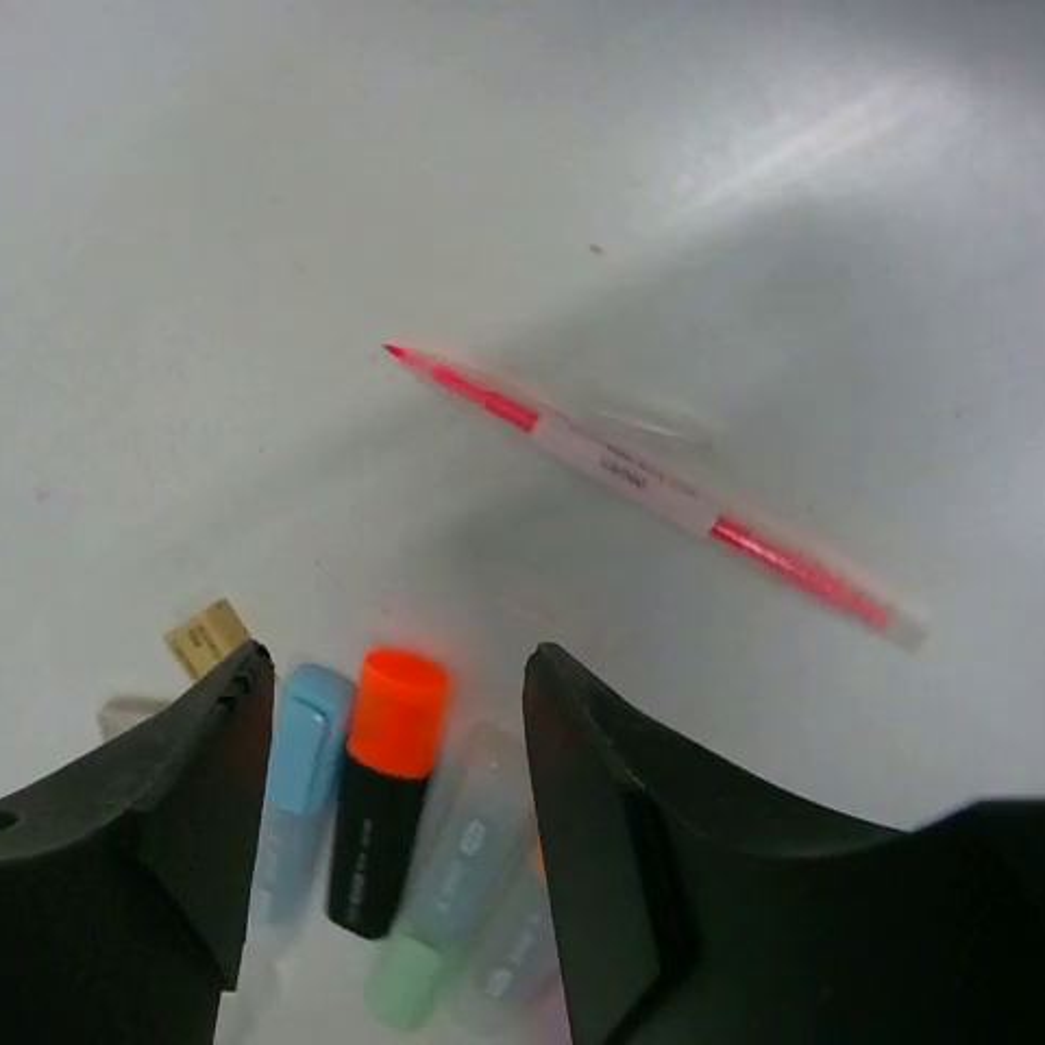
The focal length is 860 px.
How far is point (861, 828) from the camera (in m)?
0.072
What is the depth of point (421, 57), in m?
0.201
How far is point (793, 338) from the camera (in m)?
0.188
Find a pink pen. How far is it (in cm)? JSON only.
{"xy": [632, 473], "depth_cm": 20.6}
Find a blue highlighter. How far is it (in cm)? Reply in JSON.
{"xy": [314, 719], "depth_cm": 25.5}
